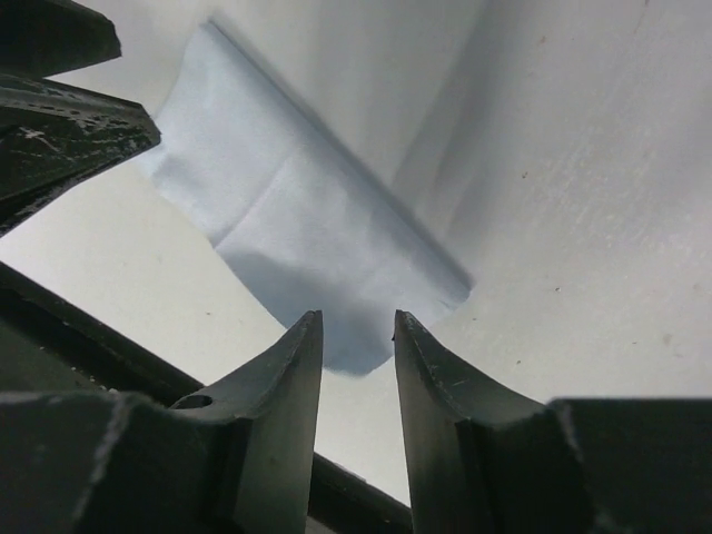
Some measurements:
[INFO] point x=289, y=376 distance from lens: 9 cm
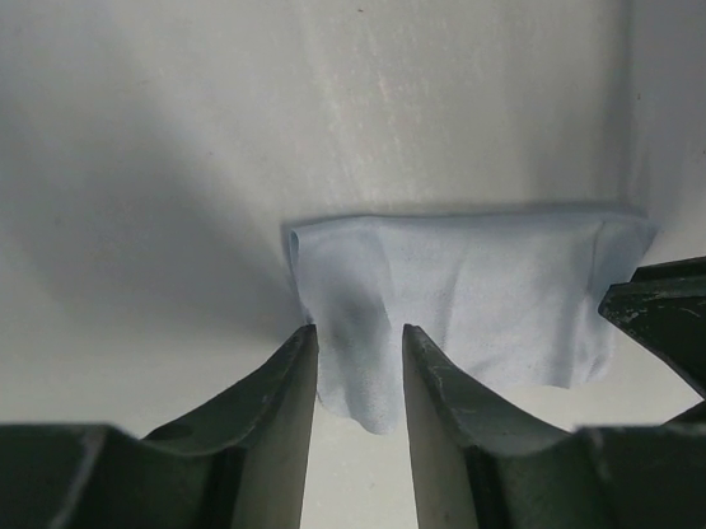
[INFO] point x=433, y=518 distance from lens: 9 cm
